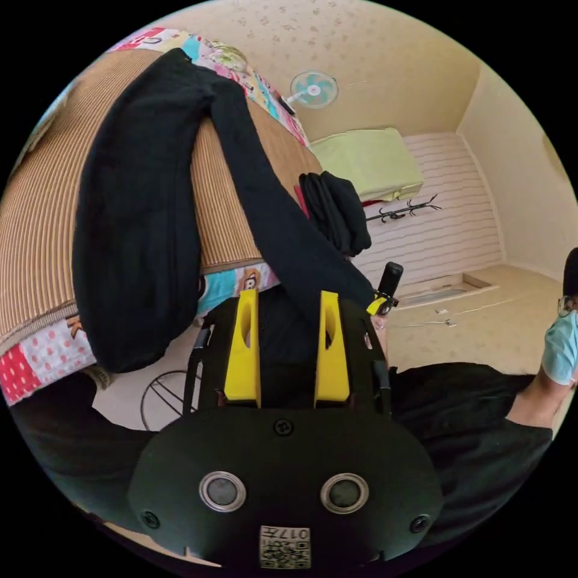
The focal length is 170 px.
[request] How far does pixel (377, 264) lie from the point of view of this shot?
[reply] About 6.8 feet.
[request] Does the coat rack at pixel (403, 211) sit beyond the 10 feet mark from the camera?
[reply] Nope.
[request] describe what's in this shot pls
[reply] A fisheye view past a gripper with yellow jaws shows black trousers laid over a bed with a brown ribbed mat, with a masked person in black at the right and a fan in the background.
[request] depth of pixel (223, 175)
[reply] About 0.8 feet.
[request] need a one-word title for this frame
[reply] Trousers
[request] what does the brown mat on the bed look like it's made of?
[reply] It looks like woven strips of bamboo, rattan or a similar material.
